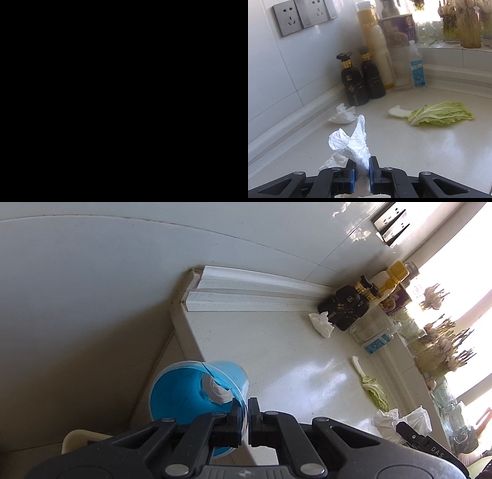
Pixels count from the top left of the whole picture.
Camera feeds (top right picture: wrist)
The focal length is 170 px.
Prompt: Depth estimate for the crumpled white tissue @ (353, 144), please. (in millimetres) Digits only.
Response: 118

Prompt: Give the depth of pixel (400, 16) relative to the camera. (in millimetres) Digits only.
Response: 480

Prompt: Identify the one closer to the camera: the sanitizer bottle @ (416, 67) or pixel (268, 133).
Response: pixel (268, 133)

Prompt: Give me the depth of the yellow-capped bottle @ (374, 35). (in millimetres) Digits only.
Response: 462

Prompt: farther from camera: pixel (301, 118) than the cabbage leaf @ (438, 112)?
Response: yes

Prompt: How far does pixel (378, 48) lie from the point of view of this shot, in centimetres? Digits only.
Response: 47

